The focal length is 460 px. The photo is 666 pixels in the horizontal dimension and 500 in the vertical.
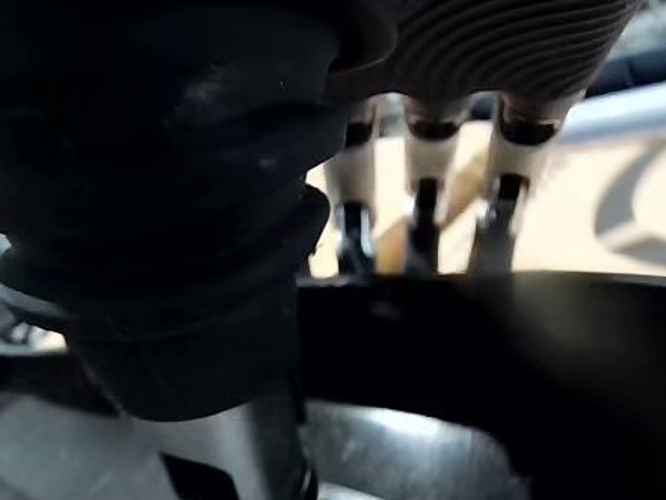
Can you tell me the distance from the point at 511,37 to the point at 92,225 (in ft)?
0.228

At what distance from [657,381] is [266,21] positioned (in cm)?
8.3

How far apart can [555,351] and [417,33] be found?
6.3 cm

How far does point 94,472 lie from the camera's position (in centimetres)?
14.4

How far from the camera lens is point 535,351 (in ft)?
0.294

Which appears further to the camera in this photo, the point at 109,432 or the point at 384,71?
the point at 109,432

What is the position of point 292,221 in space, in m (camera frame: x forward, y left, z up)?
(0.066, 0.006, 0.004)

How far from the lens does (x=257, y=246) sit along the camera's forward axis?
0.064m

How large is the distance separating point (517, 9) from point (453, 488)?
8.8 centimetres

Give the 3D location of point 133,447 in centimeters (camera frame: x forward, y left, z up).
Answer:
(14.8, 6.5, -6.5)

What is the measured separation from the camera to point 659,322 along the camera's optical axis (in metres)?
0.074

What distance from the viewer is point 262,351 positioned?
7.2cm

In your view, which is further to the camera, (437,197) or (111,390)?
(437,197)

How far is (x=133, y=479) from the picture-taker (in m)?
0.133

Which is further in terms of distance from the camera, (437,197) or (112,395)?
(437,197)

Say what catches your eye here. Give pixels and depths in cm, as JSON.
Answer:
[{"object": "glossy black plastic housing", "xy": [615, 425], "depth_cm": 7.9}]

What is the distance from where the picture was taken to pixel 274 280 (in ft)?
0.214

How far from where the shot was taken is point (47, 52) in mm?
44
